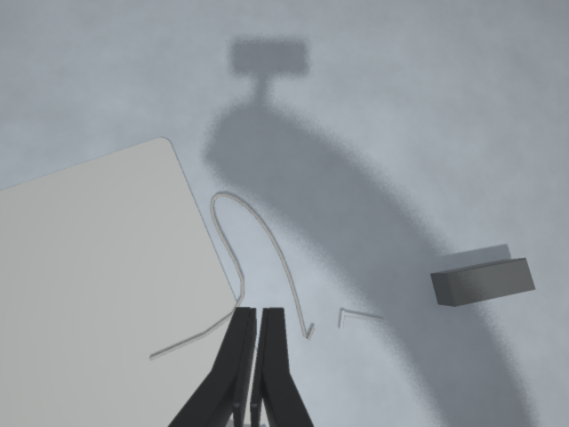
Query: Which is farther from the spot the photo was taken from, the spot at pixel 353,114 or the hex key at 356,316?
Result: the spot at pixel 353,114
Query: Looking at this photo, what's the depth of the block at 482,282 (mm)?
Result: around 304 mm
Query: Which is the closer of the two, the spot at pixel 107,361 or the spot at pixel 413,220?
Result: the spot at pixel 107,361
